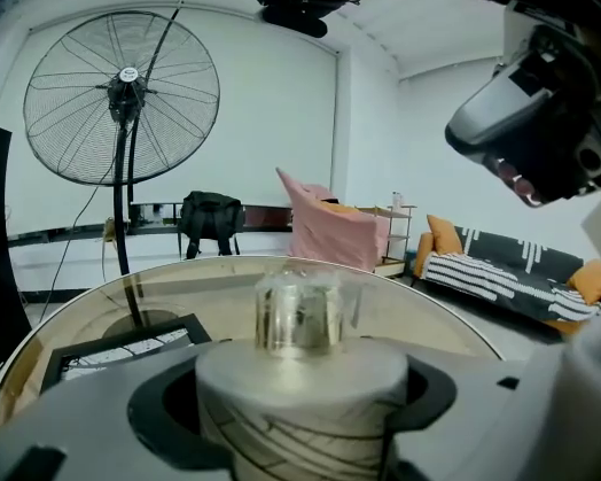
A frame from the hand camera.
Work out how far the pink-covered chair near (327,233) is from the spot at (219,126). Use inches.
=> 46.2 inches
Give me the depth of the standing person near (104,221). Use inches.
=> not in the image
